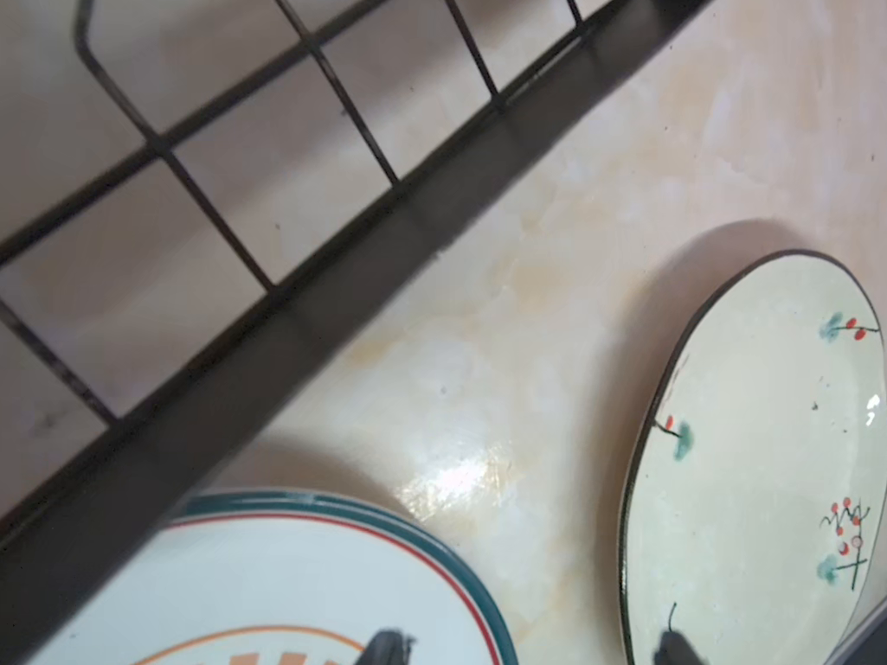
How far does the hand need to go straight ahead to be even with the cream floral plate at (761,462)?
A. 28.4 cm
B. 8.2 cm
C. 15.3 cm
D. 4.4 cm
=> C
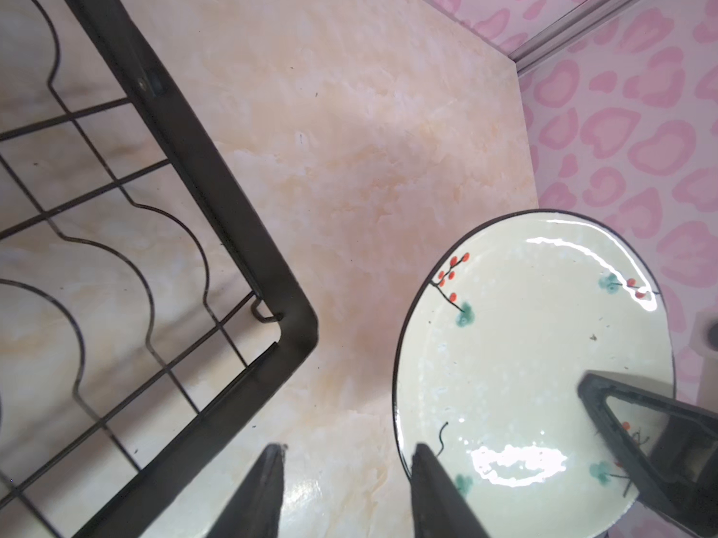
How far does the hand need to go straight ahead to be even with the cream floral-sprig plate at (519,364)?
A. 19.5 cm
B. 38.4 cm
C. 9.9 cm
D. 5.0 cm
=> C
